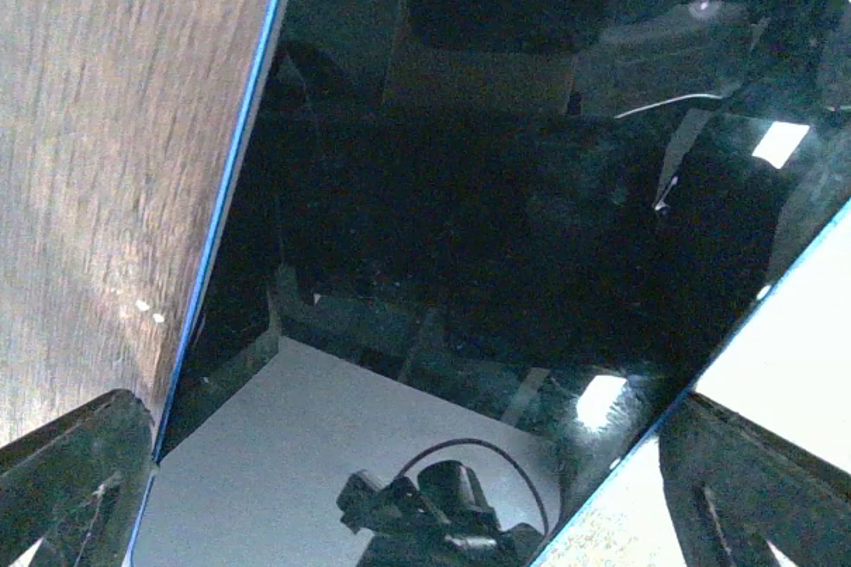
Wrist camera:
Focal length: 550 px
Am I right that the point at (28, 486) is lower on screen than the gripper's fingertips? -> yes
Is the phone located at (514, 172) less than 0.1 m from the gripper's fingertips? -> yes
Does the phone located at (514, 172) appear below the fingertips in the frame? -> no
